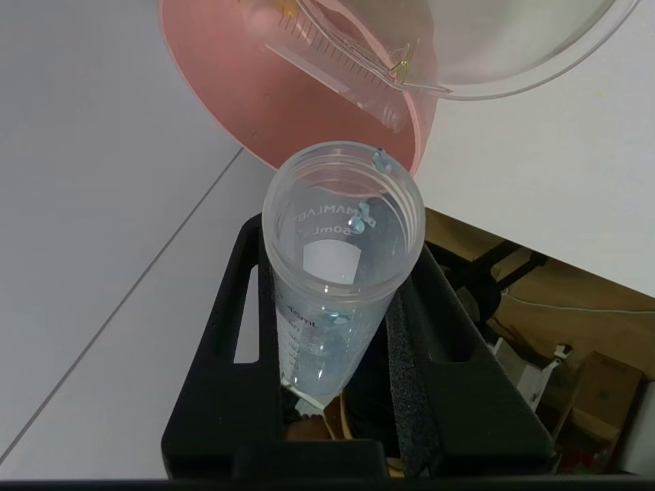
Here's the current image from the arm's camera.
The spot at pixel [327, 115] and the spot at pixel [3, 470]: which of them is farther from the lens?
the spot at pixel [3, 470]
the camera and the spot at pixel [48, 315] more than 0.1 metres apart? Write 1 for yes and 0 for no.
1
Give me the depth of the spot at pixel [262, 67]. (Unit: m)
approximately 0.273 metres
If you measured straight from the spot at pixel [48, 315] to the spot at pixel [262, 67] with a ruler, what would you get (m)?
approximately 0.236 metres
